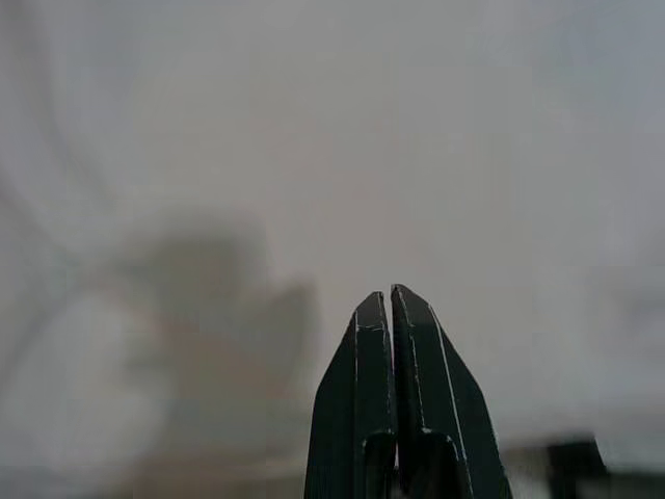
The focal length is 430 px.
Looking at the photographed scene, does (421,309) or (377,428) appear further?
(421,309)

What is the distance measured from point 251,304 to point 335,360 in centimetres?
13.1

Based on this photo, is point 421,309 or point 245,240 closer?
point 421,309

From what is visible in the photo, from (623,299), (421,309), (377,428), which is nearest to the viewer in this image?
(377,428)

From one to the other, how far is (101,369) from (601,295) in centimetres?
24.6

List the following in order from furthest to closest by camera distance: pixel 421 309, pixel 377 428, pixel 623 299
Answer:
1. pixel 623 299
2. pixel 421 309
3. pixel 377 428

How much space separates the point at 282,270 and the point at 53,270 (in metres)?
0.119

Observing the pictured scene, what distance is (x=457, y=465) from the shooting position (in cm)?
6.1

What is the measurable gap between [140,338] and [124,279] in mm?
32

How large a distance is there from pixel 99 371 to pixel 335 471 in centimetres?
18.5

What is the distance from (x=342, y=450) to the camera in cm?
6.6

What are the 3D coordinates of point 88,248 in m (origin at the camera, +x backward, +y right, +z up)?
(-0.217, -0.129, 0.003)

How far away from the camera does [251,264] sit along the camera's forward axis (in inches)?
8.32

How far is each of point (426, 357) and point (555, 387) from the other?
15.5 cm

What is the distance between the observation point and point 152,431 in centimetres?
20.0

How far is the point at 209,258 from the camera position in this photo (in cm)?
21.3

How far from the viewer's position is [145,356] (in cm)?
20.5

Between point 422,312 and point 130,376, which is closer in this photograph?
point 422,312

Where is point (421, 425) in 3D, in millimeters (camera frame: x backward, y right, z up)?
(-65, 13, -27)

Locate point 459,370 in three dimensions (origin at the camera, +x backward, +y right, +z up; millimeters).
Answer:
(-74, 22, -21)

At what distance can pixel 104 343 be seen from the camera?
207 millimetres

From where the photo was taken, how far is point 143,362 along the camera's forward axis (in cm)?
20.4

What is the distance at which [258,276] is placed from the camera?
0.210 meters
